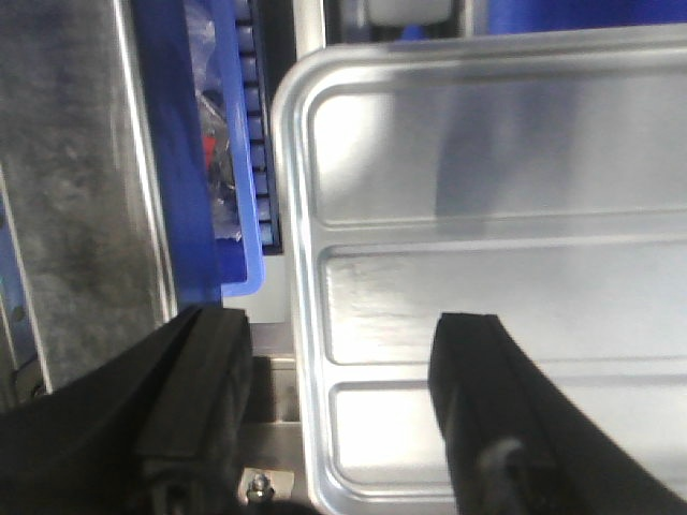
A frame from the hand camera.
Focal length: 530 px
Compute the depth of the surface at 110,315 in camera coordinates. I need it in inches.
5.9

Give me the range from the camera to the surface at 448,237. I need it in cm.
15.3

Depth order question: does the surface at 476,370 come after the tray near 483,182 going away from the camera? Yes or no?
no

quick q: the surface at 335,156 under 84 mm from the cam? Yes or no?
no

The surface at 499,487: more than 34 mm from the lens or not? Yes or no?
yes

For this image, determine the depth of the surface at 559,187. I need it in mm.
146

